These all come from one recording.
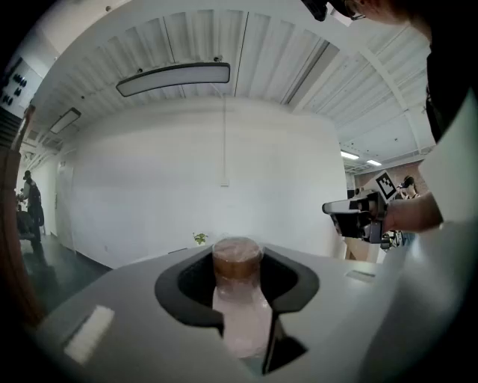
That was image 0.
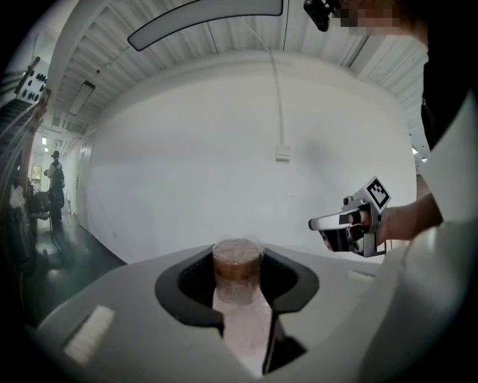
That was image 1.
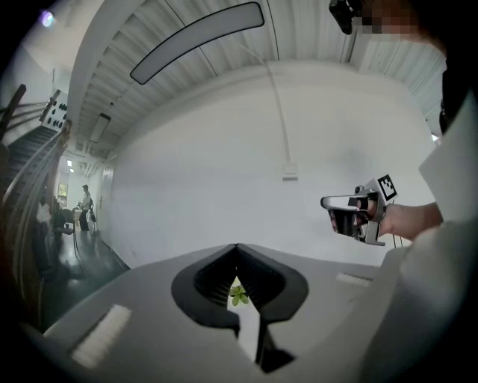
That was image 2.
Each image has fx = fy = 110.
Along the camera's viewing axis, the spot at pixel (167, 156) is 1.0 meters out.
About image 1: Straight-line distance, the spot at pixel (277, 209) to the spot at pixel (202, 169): 0.6 meters.
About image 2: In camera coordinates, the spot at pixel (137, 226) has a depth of 1.1 meters.
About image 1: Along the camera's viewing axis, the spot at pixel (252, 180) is 0.7 meters out.
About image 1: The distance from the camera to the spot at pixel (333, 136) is 0.6 meters.
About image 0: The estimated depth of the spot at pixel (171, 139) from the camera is 1.2 meters.
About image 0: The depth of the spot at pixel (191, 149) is 1.2 meters.
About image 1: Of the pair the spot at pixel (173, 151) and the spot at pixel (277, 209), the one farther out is the spot at pixel (173, 151).
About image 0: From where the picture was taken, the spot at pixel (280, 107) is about 1.4 meters away.
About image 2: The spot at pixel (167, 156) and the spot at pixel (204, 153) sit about 0.5 meters from each other.
